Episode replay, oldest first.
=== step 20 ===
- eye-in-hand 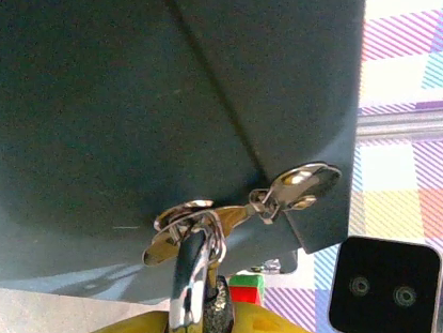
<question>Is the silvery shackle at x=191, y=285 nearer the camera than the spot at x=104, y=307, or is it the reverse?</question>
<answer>silvery shackle at x=191, y=285</answer>
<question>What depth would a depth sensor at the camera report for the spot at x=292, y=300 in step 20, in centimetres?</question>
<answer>71.3</answer>
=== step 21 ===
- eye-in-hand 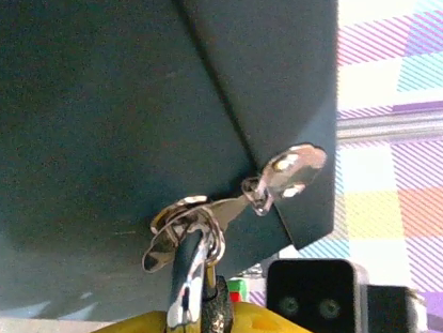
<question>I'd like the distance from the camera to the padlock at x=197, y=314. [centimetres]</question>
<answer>6.7</answer>
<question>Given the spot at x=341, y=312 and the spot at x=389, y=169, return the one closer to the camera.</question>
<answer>spot at x=341, y=312</answer>
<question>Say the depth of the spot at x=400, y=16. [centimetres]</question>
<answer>58.7</answer>
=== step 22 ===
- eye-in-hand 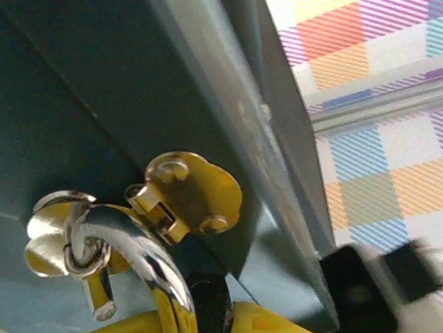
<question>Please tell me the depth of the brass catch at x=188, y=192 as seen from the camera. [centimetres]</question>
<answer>7.9</answer>
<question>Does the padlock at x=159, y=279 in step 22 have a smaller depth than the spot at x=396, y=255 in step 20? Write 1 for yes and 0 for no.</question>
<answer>1</answer>
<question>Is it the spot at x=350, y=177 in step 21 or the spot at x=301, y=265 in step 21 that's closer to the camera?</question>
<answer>spot at x=301, y=265 in step 21</answer>
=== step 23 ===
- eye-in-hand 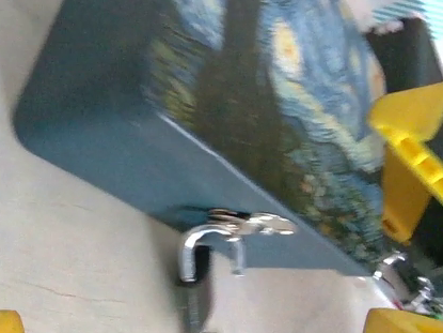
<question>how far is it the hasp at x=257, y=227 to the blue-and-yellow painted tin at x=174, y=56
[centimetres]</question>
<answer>8.0</answer>
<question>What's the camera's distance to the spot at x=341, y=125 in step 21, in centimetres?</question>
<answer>80.7</answer>
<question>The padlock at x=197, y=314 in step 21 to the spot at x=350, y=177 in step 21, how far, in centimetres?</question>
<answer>76.3</answer>
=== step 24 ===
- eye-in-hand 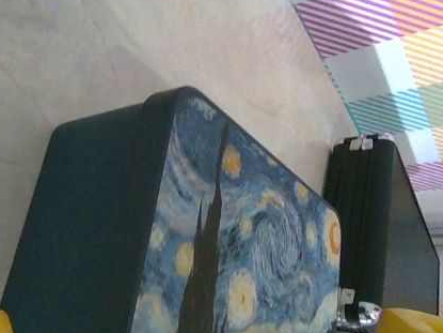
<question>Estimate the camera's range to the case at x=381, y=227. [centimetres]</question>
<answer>39.8</answer>
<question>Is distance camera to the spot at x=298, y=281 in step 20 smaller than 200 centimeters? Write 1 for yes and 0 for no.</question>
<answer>1</answer>
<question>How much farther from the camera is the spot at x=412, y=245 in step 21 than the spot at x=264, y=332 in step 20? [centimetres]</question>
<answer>63.5</answer>
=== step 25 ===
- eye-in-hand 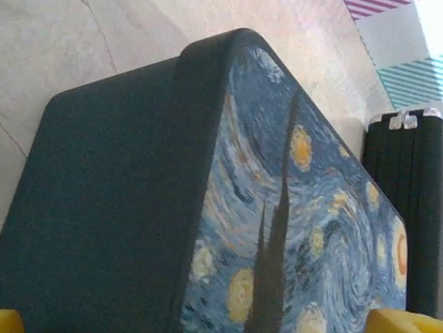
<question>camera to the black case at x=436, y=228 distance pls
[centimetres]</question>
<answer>34.4</answer>
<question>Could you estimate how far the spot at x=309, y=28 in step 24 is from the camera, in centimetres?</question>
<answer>49.9</answer>
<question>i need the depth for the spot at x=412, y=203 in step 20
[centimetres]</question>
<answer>73.9</answer>
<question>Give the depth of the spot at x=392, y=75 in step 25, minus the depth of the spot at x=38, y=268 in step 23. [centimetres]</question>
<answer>38.4</answer>
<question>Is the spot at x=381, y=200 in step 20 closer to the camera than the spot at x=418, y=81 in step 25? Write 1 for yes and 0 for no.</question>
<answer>0</answer>
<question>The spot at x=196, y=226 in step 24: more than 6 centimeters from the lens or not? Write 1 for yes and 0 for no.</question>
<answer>1</answer>
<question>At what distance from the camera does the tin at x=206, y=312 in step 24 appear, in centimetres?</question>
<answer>14.8</answer>
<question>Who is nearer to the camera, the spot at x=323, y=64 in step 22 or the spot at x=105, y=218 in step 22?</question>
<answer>spot at x=105, y=218 in step 22</answer>
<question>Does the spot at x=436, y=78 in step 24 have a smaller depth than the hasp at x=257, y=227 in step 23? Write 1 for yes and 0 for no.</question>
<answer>0</answer>
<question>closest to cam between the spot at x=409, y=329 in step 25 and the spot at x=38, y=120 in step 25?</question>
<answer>spot at x=409, y=329 in step 25</answer>
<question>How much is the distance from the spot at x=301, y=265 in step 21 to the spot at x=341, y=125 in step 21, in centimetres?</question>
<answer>65.3</answer>
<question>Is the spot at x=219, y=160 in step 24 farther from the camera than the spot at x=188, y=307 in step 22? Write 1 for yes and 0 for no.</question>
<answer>1</answer>
